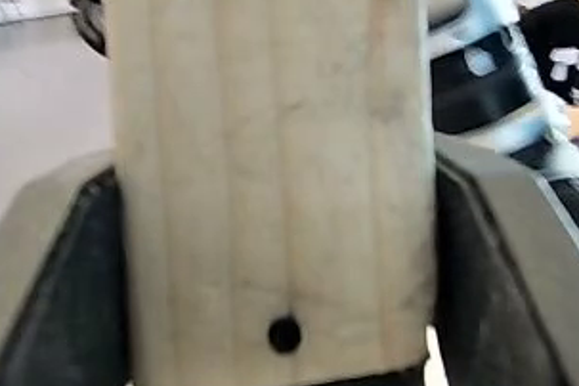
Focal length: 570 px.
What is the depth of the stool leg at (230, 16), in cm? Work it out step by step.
True size ~ 4.1 cm
Opposite edges: (107, 25), (422, 4)
Size in pixels = sqrt((422 - 107)**2 + (25 - 4)**2) = 316 px
Depth = focal length * true size / size in pixels = 570 * 4.1 / 316 = 7.4 cm
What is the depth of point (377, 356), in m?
0.08
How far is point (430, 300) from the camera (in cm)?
7.6
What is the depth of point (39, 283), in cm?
6.1
